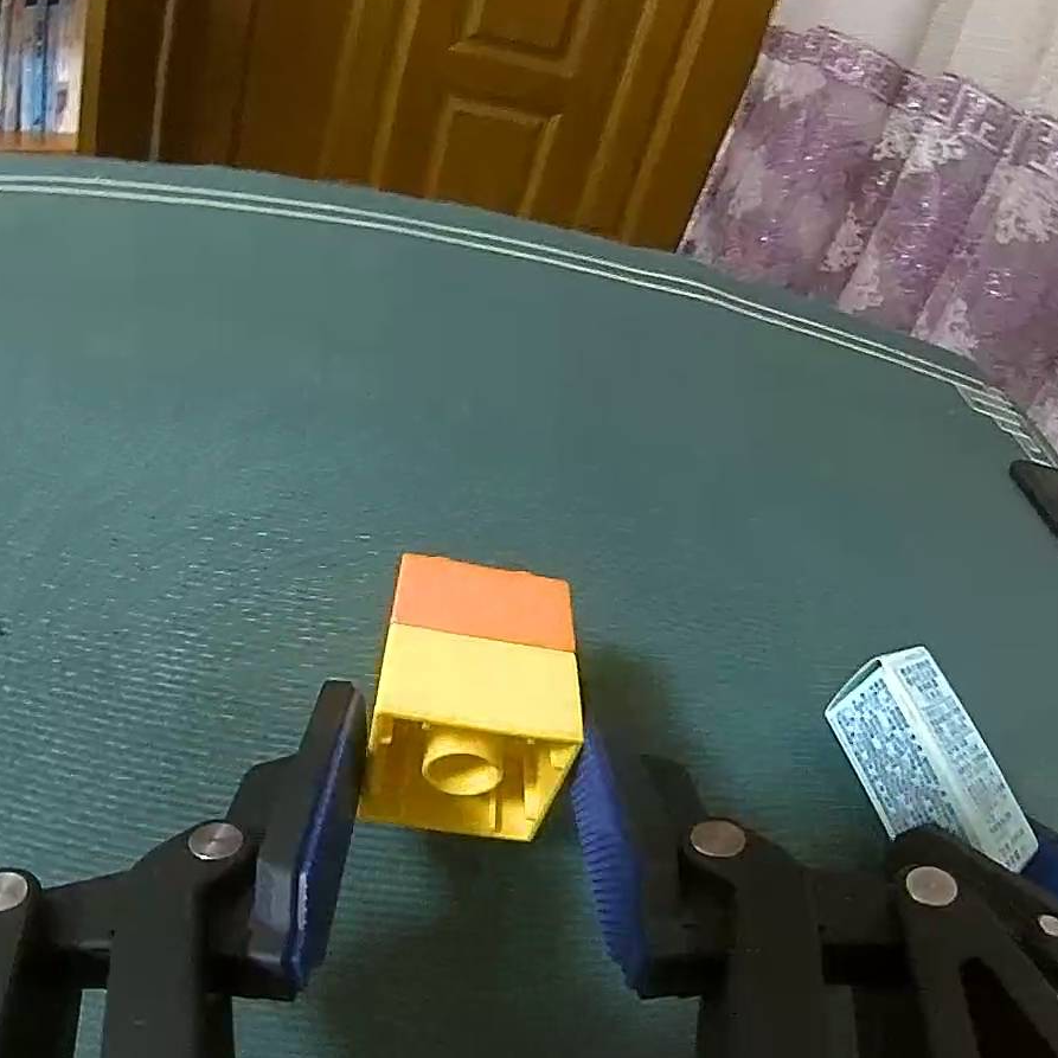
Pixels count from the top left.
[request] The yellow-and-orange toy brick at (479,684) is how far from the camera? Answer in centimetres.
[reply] Roughly 11.0 centimetres
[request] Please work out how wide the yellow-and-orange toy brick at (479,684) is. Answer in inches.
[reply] Roughly 1.2 inches
